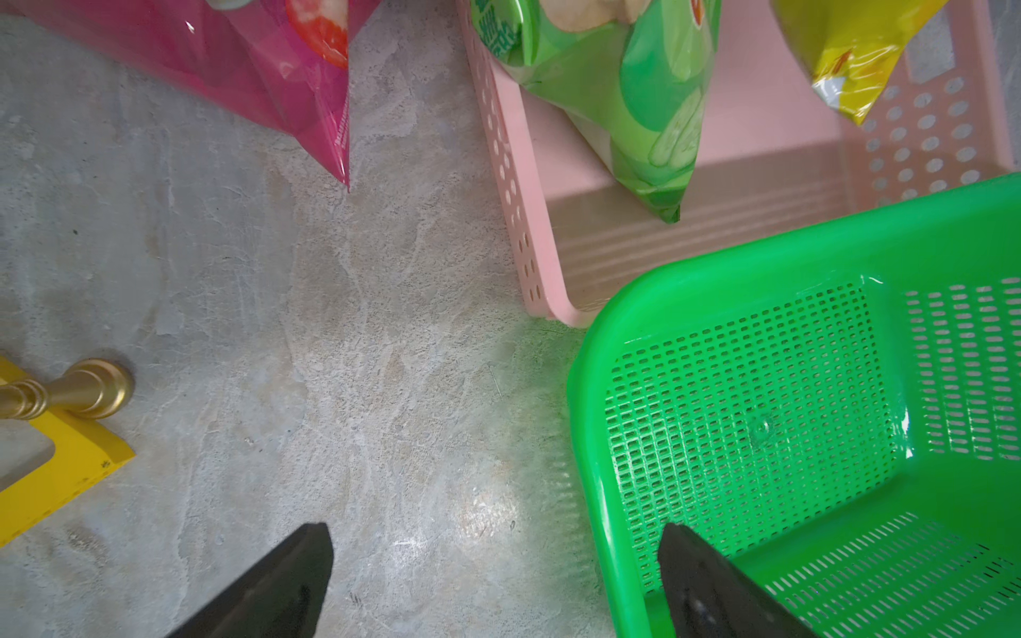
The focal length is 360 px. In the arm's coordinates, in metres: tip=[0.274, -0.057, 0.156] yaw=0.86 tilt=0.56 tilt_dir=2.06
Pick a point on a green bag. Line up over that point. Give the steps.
Green bag: pixel (611, 58)
Spot straight below the gripper: (450, 422)
Error right in the image ≈ 0.047 m
Error up in the image ≈ 0.146 m
Image right, in the arm's axes = (cos(yaw), sin(yaw)) = (cos(0.86), sin(0.86)) = (0.652, 0.758)
Image up, in the arm's axes = (-sin(yaw), cos(yaw)) = (-0.758, 0.652)
Move = error right · image right + error up · image up = 0.047 · (0.652, 0.758) + 0.146 · (-0.758, 0.652) = (-0.080, 0.131) m
Goal = tip + move = (0.274, -0.057) + (-0.080, 0.131) = (0.194, 0.074) m
Distance to move = √((-0.080)² + 0.131²) = 0.153 m
Already lined up (within 0.02 m)? 0.153 ≥ 0.02, so no
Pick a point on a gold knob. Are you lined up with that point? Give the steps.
Gold knob: pixel (93, 388)
Spot straight below the gripper: (450, 422)
Error right in the image ≈ -0.184 m
Error up in the image ≈ 0.027 m
Image right, in the arm's axes = (cos(yaw), sin(yaw)) = (cos(0.86), sin(0.86)) = (0.652, 0.758)
Image up, in the arm's axes = (-sin(yaw), cos(yaw)) = (-0.758, 0.652)
Move = error right · image right + error up · image up = -0.184 · (0.652, 0.758) + 0.027 · (-0.758, 0.652) = (-0.140, -0.122) m
Goal = tip + move = (0.274, -0.057) + (-0.140, -0.122) = (0.134, -0.179) m
Distance to move = √((-0.140)² + (-0.122)²) = 0.186 m
Lined up (within 0.02 m)? 0.186 ≥ 0.02, so no
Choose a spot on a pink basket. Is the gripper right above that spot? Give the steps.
Pink basket: pixel (792, 169)
Spot straight below the gripper: (450, 422)
Error right in the image ≈ 0.281 m
Error up in the image ≈ 0.185 m
Image right, in the arm's axes = (cos(yaw), sin(yaw)) = (cos(0.86), sin(0.86)) = (0.652, 0.758)
Image up, in the arm's axes = (-sin(yaw), cos(yaw)) = (-0.758, 0.652)
Move = error right · image right + error up · image up = 0.281 · (0.652, 0.758) + 0.185 · (-0.758, 0.652) = (0.043, 0.334) m
Goal = tip + move = (0.274, -0.057) + (0.043, 0.334) = (0.317, 0.277) m
Distance to move = √(0.043² + 0.334²) = 0.337 m
Lined up (within 0.02 m)? 0.337 ≥ 0.02, so no
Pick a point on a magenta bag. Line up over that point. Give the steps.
Magenta bag: pixel (253, 54)
Spot straight below the gripper: (450, 422)
Error right in the image ≈ -0.085 m
Error up in the image ≈ 0.152 m
Image right, in the arm's axes = (cos(yaw), sin(yaw)) = (cos(0.86), sin(0.86)) = (0.652, 0.758)
Image up, in the arm's axes = (-sin(yaw), cos(yaw)) = (-0.758, 0.652)
Move = error right · image right + error up · image up = -0.085 · (0.652, 0.758) + 0.152 · (-0.758, 0.652) = (-0.171, 0.035) m
Goal = tip + move = (0.274, -0.057) + (-0.171, 0.035) = (0.103, -0.022) m
Distance to move = √((-0.171)² + 0.035²) = 0.175 m
Already lined up (within 0.02 m)? 0.175 ≥ 0.02, so no
